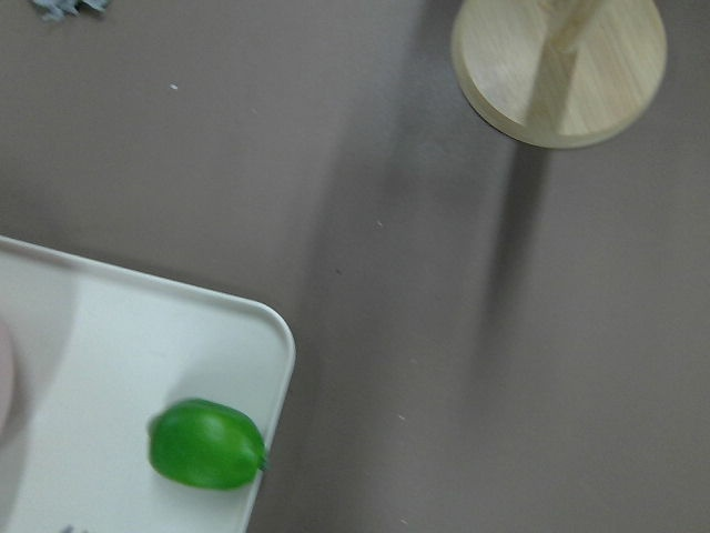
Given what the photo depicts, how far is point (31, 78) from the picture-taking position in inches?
14.86

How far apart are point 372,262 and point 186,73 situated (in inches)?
7.67

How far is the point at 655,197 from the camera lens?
0.353 meters

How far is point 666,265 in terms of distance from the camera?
34.6 cm

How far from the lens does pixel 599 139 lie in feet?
1.176

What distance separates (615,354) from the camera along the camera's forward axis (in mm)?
337

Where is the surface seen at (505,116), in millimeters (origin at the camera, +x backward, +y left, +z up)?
(-355, -103, 103)

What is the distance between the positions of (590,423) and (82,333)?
1.116 ft

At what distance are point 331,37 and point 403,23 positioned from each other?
2.13 inches

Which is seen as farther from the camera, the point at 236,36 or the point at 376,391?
the point at 236,36

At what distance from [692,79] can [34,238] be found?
1.575 feet

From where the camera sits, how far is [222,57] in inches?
14.84

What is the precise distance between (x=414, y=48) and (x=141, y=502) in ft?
1.184

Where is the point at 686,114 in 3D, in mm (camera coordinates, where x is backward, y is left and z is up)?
(-362, -234, 106)

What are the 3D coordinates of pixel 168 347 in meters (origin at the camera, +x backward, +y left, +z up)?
(-0.342, 0.125, -0.055)

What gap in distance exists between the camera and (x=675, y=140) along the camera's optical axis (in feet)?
1.179

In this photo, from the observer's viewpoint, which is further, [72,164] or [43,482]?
[72,164]

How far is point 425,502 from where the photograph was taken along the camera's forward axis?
0.325 meters

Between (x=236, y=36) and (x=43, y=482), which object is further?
(x=236, y=36)

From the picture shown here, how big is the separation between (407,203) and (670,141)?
19.0 centimetres

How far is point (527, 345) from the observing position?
0.339m
